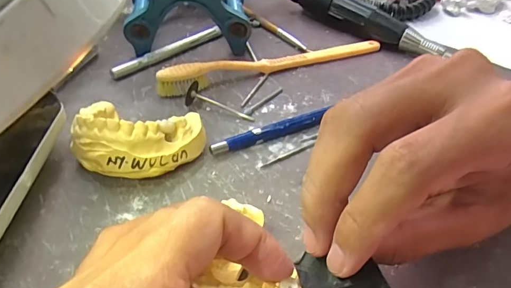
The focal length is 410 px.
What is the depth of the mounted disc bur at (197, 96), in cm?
27.1
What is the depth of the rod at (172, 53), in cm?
31.5
